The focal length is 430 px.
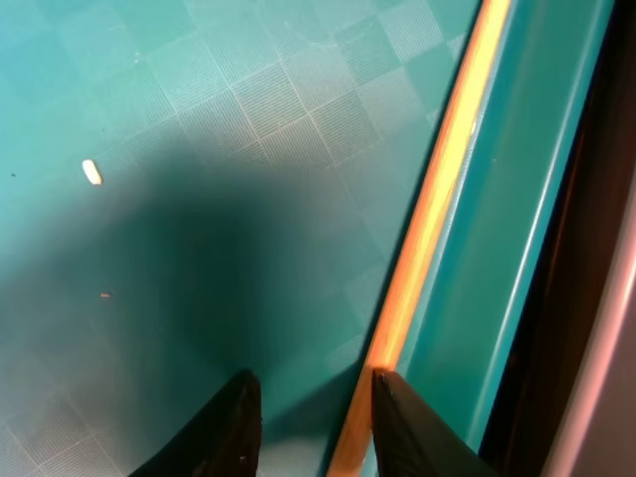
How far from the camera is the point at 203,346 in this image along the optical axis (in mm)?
95

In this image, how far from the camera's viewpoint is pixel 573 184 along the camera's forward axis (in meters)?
0.101

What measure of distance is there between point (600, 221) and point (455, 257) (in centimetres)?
3.1

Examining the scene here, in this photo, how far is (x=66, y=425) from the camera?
9.0cm

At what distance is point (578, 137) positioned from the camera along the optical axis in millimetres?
99

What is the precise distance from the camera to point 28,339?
0.087 metres

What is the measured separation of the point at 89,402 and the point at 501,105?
11.5 cm

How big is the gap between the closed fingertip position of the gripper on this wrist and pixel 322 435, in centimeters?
1.5

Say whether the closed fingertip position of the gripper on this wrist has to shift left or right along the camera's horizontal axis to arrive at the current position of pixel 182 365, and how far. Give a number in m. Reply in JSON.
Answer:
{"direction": "left", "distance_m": 0.029}

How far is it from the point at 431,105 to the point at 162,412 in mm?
93

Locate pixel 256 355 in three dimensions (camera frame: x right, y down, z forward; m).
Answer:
(-0.014, 0.027, 0.098)

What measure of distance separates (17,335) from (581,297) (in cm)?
12.0

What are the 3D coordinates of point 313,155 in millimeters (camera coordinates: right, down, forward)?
(-1, -19, 96)

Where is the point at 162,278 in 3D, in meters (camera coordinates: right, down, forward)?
(-0.033, 0.009, 0.092)

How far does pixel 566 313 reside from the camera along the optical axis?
0.097m

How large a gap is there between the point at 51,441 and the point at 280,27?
101 mm

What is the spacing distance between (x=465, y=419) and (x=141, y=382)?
7.3cm

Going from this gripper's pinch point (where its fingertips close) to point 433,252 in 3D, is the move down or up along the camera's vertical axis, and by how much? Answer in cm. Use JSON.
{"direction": "up", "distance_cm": 3.1}

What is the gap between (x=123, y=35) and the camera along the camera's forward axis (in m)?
0.086

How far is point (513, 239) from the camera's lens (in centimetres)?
9.8

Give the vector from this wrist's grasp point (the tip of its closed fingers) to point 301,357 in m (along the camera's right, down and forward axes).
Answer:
(-0.003, -0.007, 0.005)

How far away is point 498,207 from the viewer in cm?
10.0
